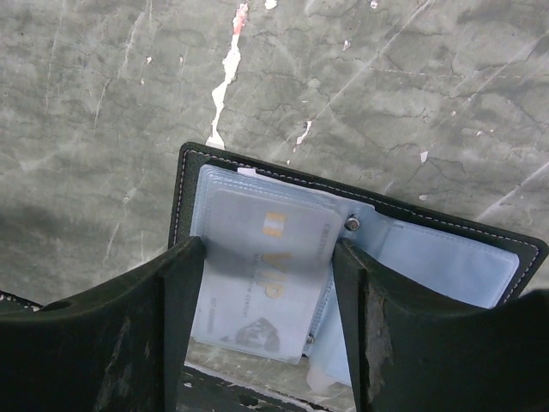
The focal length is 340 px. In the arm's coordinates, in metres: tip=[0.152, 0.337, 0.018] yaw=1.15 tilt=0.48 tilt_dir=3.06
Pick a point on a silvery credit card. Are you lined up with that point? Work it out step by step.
Silvery credit card: at (269, 244)
Where the gripper would land: (273, 241)
Offset right in the picture ≈ -0.001 m
Offset up in the picture ≈ 0.001 m
Picture right, in the arm's axes = (cos(yaw), sin(yaw)) = (cos(1.15), sin(1.15)) = (0.408, 0.913)
Picture up, in the arm's axes = (-sin(yaw), cos(yaw)) = (-0.913, 0.408)
Move = offset right × picture right + offset up × picture up = -0.001 × (0.408, 0.913) + 0.001 × (-0.913, 0.408) = (-0.001, -0.001) m
Target = tip + move = (0.152, 0.337) + (-0.001, -0.001) = (0.151, 0.336) m
Distance to move = √((-0.001)² + (-0.001)²) = 0.001 m
Lined up (within 0.02 m)? 0.001 < 0.02, so yes
